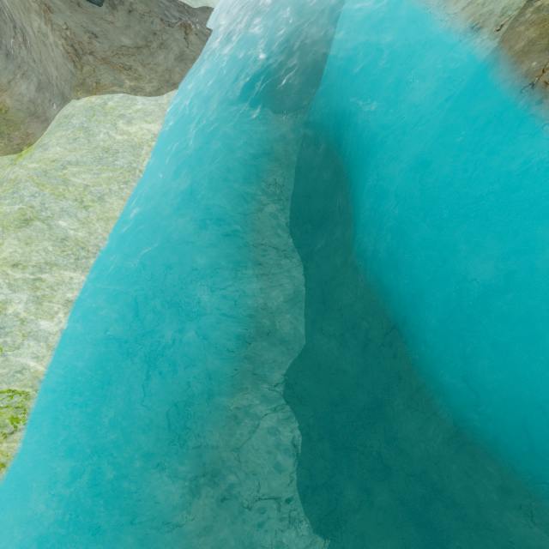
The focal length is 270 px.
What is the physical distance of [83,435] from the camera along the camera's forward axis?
10.3 meters

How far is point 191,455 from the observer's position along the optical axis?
416 inches

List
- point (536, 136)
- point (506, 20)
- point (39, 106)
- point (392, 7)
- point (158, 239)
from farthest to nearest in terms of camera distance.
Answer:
point (39, 106) > point (158, 239) > point (392, 7) > point (506, 20) > point (536, 136)

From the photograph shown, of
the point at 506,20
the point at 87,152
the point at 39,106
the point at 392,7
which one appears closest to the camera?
the point at 506,20

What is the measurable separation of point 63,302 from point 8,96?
2069 cm

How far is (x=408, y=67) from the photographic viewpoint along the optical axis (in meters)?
8.45

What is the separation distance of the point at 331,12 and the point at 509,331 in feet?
77.3

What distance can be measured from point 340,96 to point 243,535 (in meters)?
18.1

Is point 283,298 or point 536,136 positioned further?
point 283,298

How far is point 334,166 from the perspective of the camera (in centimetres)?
1438

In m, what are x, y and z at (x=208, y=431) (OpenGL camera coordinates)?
(-2.61, -6.17, -10.77)

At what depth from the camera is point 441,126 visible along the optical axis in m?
7.15

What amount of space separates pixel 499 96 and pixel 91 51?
23821mm

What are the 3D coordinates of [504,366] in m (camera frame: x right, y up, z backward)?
(4.76, -1.91, -5.68)

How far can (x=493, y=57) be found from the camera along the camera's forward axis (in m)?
6.34

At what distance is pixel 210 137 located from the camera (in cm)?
1608

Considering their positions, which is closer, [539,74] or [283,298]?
[539,74]

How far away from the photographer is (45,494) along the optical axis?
368 inches

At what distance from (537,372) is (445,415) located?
114 inches

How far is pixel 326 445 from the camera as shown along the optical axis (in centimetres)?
1185

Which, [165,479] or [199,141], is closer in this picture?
[165,479]

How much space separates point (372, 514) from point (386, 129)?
13.8m

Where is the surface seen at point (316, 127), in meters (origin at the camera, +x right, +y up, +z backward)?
(2.39, 8.27, -15.42)
